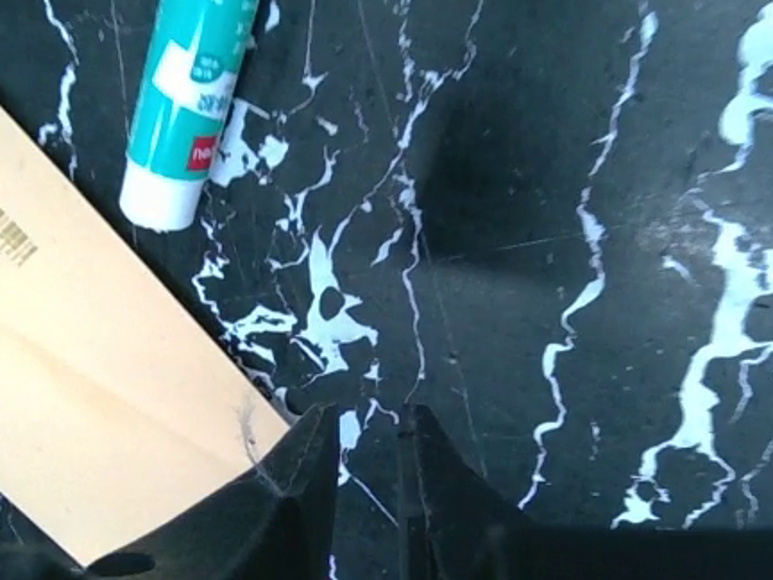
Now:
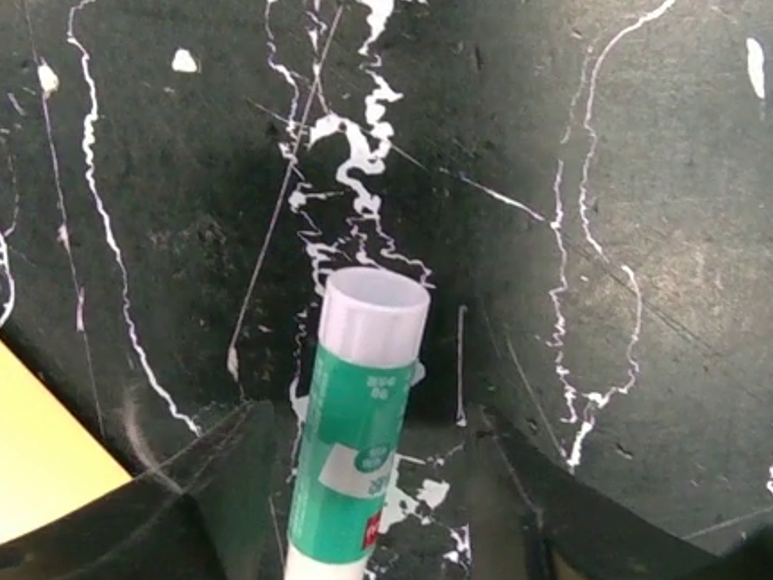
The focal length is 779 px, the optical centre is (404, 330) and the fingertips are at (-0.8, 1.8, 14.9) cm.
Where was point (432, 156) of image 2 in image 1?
out of view
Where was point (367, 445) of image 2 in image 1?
[199, 50]
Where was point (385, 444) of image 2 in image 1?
[217, 57]
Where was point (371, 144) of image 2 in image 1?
out of view
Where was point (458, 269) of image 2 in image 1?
out of view
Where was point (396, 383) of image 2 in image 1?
out of view
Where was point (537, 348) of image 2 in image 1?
[385, 12]
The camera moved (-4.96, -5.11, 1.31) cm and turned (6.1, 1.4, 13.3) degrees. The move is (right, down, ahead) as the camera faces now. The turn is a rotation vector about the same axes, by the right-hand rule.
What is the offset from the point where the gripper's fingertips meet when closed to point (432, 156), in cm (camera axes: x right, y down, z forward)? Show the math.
In image 1: out of view, so can't triangulate
Depth by eye ≈ 14.6 cm
Right of the camera = (x − centre x) × depth / focal length = (432 − 404) × 14.6 / 779 = 0.5 cm
Down from the camera = (y − centre y) × depth / focal length = (156 − 330) × 14.6 / 779 = -3.3 cm
From the fingertips = (right, down, depth) − fingertips = (0.5, -3.3, 14.6) − (-0.8, 1.8, 14.9) = (1.3, -5.1, -0.3) cm
Would closing now pinch that exact spot? no
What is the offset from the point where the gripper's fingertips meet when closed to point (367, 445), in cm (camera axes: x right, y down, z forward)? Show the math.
In image 1: (199, 50)
Lens distortion: small
With the camera's turn undone = (199, 50) rotated by (-6.1, -1.4, -13.3) degrees = (136, 193)
Parallax in y = 193 − 445 = -252 px
Pixels from centre = 193 − 330 = -137 px
Depth = (focal length × move down − pixels from centre × move ahead) / parallax = (779 × (-5.11) − (-137) × 1.31) / (-252) = (-3980.69 − (-179.47)) / (-252) = -3801.22 / (-252) = 15.1 cm
Right of the camera = (x − centre x) × depth / focal length = (367 − 404) × 15.1 / 779 = -0.7 cm
Down from the camera = (y − centre y) × depth / focal length = (445 − 330) × 15.1 / 779 = 2.2 cm
From the fingertips = (right, down, depth) − fingertips = (-0.7, 2.2, 15.1) − (-0.8, 1.8, 14.9) = (0.1, 0.4, 0.2) cm
Would closing now pinch that exact spot? yes
